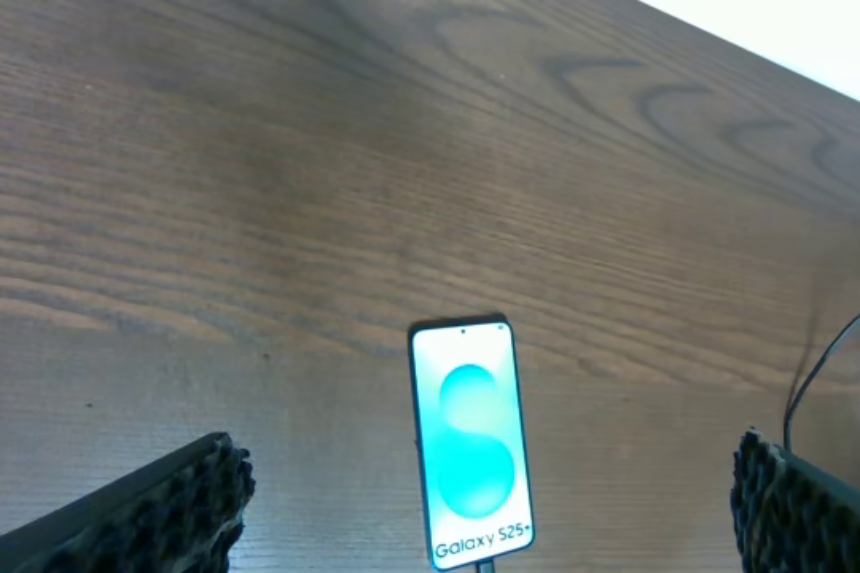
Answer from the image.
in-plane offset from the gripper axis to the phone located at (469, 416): left: 1.8 centimeters and down: 16.0 centimeters
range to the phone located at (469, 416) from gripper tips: 26.1 centimeters
